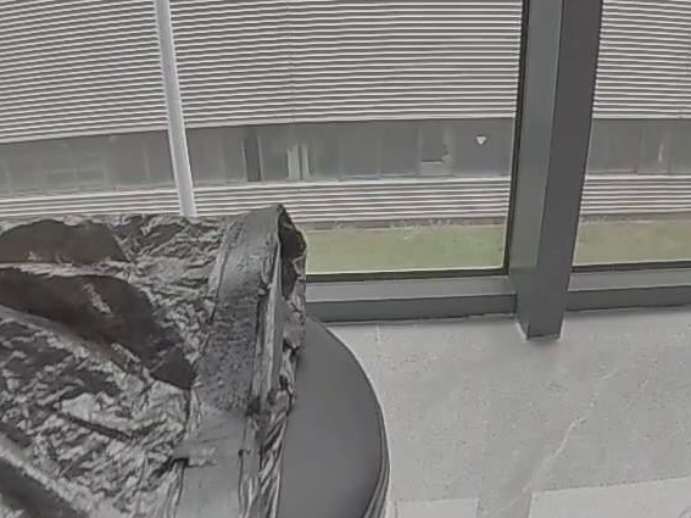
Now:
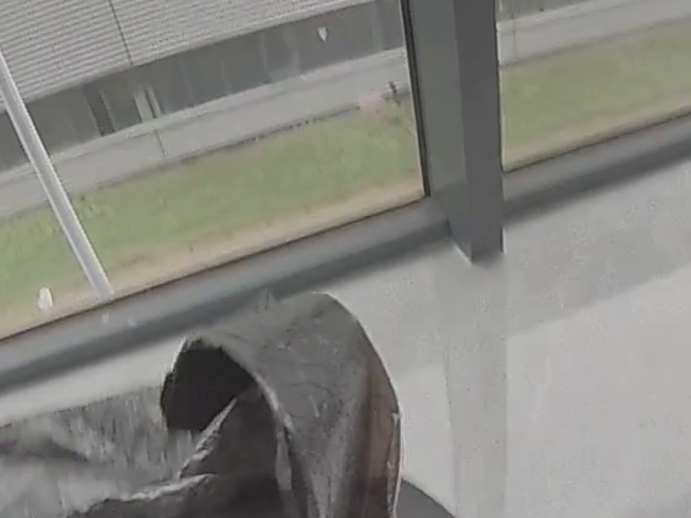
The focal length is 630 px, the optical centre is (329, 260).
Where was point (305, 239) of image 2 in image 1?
[383, 280]
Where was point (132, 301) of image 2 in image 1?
hidden
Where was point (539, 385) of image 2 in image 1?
[549, 455]
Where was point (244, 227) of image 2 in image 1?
[332, 253]
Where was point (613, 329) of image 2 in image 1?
[638, 428]
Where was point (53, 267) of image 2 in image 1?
hidden
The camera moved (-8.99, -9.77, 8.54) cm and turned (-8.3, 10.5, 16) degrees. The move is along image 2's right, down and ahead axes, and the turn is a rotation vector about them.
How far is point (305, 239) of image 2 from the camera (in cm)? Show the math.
Match in image 1: (383, 280)
Lens distortion: small
Corrected for the turn = (383, 280) rotated by (8.3, -10.5, -16) degrees = (259, 190)
Disparity in y = 190 - 239 = -49 px
Pixels from centre = 190 - 260 = -70 px
Depth = (focal length × move down - pixels from centre × move ahead) / disparity = (630 × (-9.77) - (-70) × 8.54) / (-49) = (-6155.1 - (-597.8)) / (-49) = -5557.3 / (-49) = 113.4 cm
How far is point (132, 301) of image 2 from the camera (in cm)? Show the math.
Match in image 1: hidden, so can't triangulate
Depth by eye ≈ 106.3 cm
